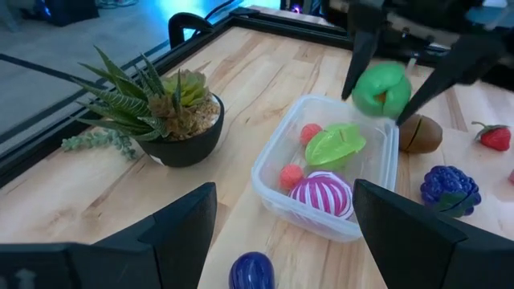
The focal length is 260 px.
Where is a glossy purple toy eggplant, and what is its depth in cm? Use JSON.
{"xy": [252, 274], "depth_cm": 19.1}
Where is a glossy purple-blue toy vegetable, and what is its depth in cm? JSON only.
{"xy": [450, 195], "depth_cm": 24.9}
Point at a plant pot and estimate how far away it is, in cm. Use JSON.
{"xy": [179, 153], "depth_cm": 26.5}
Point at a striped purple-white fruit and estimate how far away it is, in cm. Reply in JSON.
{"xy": [322, 191], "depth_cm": 23.4}
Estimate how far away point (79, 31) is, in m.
2.547
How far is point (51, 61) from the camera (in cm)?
209.2
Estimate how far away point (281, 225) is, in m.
0.256
